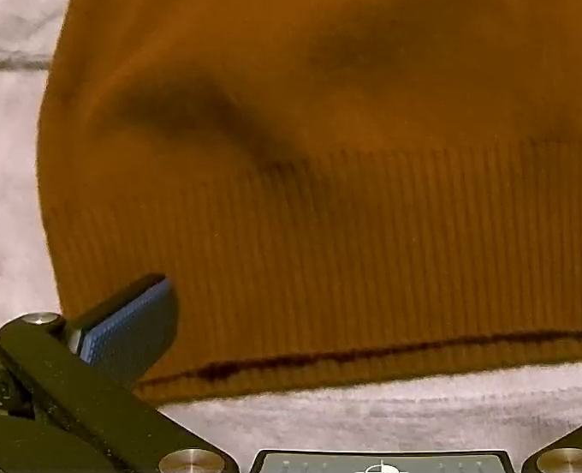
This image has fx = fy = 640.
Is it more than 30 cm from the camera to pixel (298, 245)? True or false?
false

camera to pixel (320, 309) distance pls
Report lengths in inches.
~9 in

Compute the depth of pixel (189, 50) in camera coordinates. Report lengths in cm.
~26 cm

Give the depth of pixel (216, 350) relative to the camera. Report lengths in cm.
~22 cm

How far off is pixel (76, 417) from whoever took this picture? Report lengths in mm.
~77 mm

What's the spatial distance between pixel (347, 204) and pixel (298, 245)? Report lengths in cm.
~2 cm

